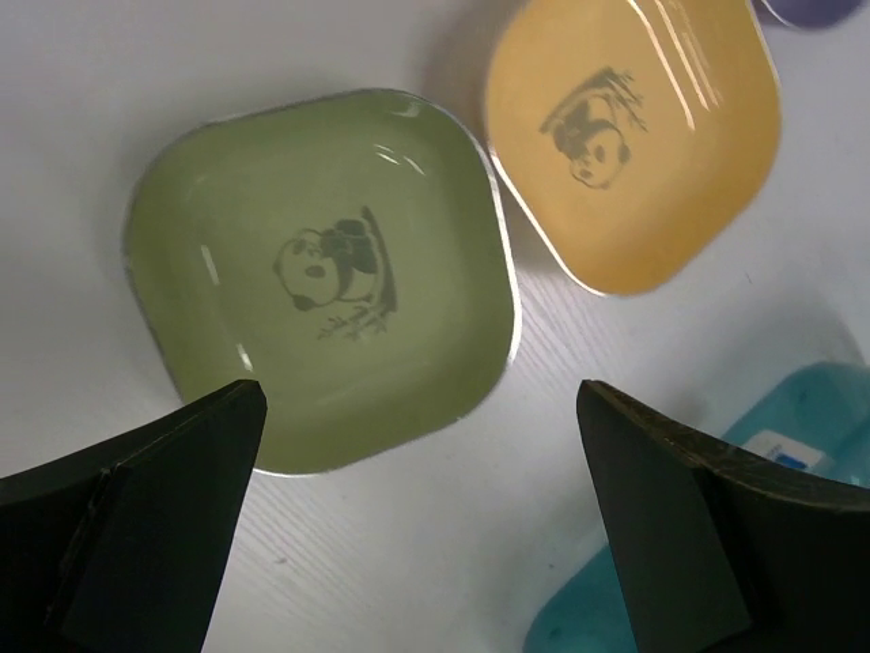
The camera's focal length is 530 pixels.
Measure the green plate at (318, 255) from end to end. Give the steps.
True span ≈ 14.3 cm
Opposite edges: (150, 323), (507, 244)
Apparent span = sqrt((507 - 150)^2 + (323 - 244)^2) = 366 px
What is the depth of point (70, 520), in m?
0.073
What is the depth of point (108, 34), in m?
0.192
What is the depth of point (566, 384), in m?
0.296
